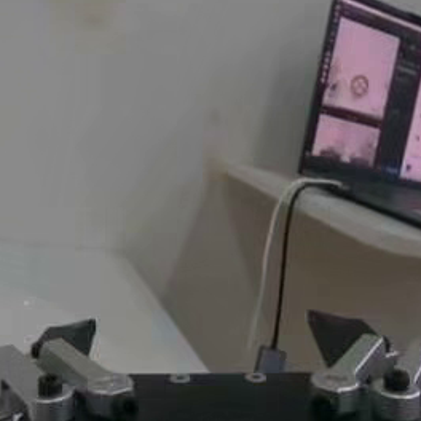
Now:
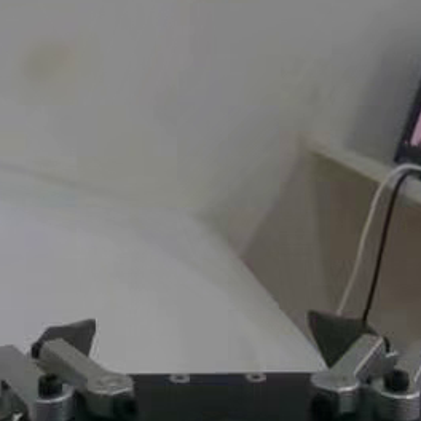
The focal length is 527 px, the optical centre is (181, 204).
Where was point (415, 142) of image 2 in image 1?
[317, 152]
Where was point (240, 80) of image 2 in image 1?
[137, 111]
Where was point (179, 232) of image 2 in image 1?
[88, 273]
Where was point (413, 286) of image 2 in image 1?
[343, 290]
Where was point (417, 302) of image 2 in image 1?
[349, 306]
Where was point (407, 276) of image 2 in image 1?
[335, 282]
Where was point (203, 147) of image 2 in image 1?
[108, 182]
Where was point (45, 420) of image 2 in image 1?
on the gripper
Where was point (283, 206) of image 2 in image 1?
[200, 230]
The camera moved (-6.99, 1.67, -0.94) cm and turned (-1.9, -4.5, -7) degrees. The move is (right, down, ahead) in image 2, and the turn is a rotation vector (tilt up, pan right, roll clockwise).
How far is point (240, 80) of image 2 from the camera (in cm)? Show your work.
In image 1: (137, 111)
Lens distortion: small
With the camera's turn undone = (137, 111) rotated by (1.9, 4.5, 7) degrees = (191, 91)
Shift in x = 191 - 240 = -49 px
Pixels from centre = 191 - 181 = 10 px
Depth = (focal length × move right - pixels from centre × move ahead) / shift = (527 × (-6.99) - 10 × (-0.94)) / (-49) = (-3683.73 - (-9.4)) / (-49) = -3674.33 / (-49) = 75.0 cm
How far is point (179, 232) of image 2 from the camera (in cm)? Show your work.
In image 1: (88, 273)
Lens distortion: small
With the camera's turn undone = (88, 273) rotated by (1.9, 4.5, 7) degrees = (124, 246)
Shift in x = 124 - 179 = -55 px
Pixels from centre = 124 - 181 = -57 px
Depth = (focal length × move right - pixels from centre × move ahead) / shift = (527 × (-6.99) - (-57) × (-0.94)) / (-55) = (-3683.73 - 53.58) / (-55) = -3737.31 / (-55) = 68.0 cm
